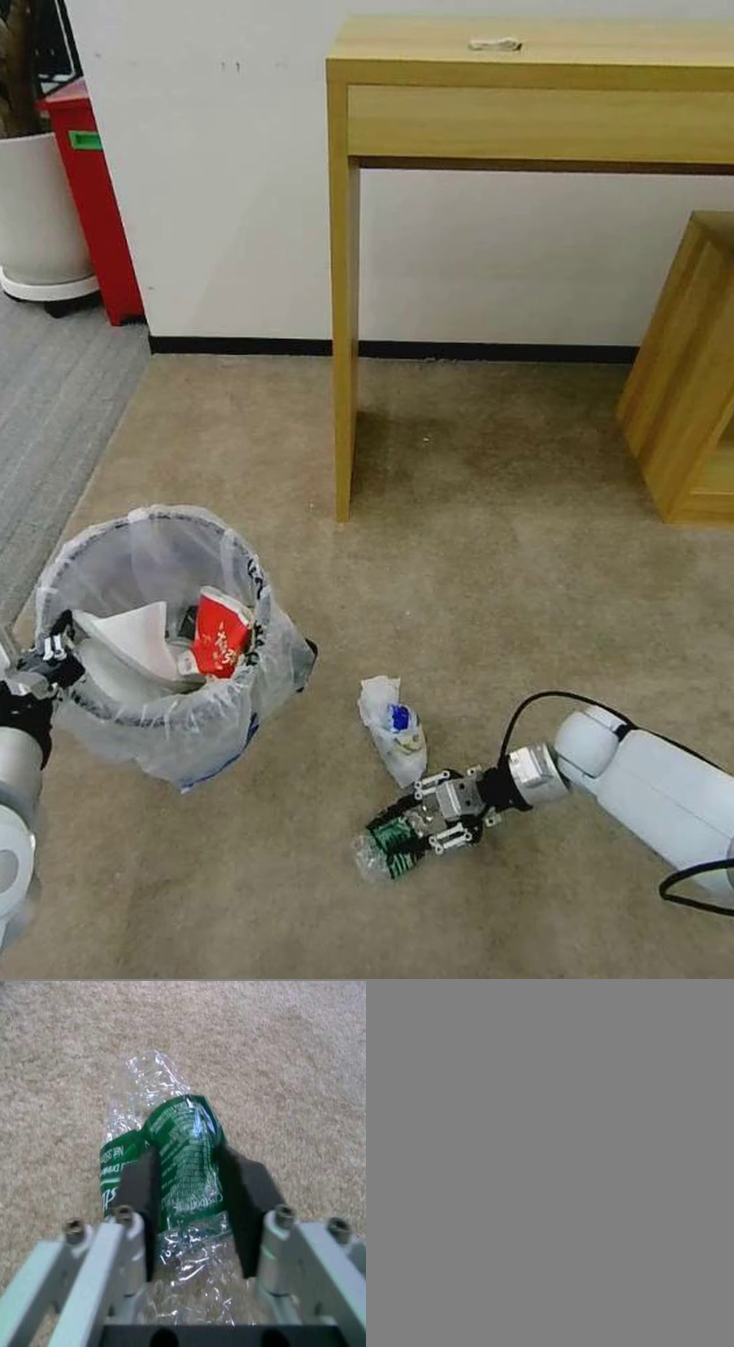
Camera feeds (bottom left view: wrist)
Along the camera's viewing axis, the spot at 74,1200 is 145 millimeters out.
In this image, the spot at 102,1097 is behind the spot at 134,1202 by roughly 94 millimeters.
The actual distance between the spot at 145,1189 and the spot at 74,1200 is close to 74 millimeters.
Along the camera's viewing axis, the spot at 145,1189 is 93 millimeters out.
The spot at 309,1106 and the spot at 205,1005 are 126 millimeters apart.
Relative to the camera, the spot at 205,1005 sits at a depth of 254 millimeters.
Going straight from the spot at 134,1202 to the spot at 102,1097 covers 114 millimeters.
The estimated depth of the spot at 246,1101 from the camera is 206 millimeters.
